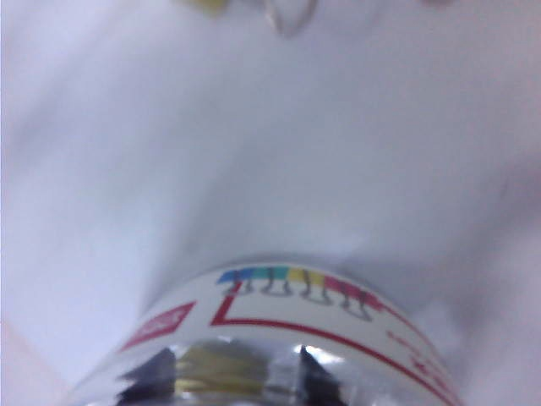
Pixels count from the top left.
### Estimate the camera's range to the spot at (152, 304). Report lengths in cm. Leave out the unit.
11.8

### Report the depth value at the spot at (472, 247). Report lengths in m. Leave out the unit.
0.105

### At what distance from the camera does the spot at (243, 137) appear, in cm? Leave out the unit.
10.5

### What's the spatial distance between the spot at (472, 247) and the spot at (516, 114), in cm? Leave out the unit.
3.6

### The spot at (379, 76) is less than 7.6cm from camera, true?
No.

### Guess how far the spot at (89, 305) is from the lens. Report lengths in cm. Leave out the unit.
12.0

